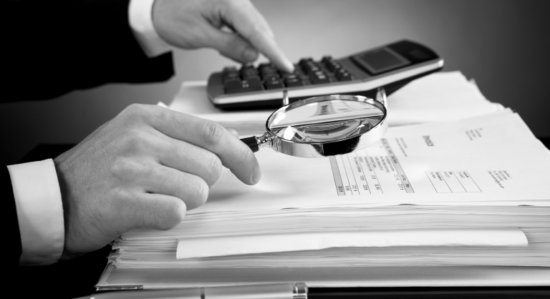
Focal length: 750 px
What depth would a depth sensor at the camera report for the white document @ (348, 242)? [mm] 451
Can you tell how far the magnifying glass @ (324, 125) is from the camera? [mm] 514
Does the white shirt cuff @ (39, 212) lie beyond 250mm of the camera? Yes.
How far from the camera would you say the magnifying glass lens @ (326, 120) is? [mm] 521
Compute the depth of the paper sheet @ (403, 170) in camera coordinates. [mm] 503
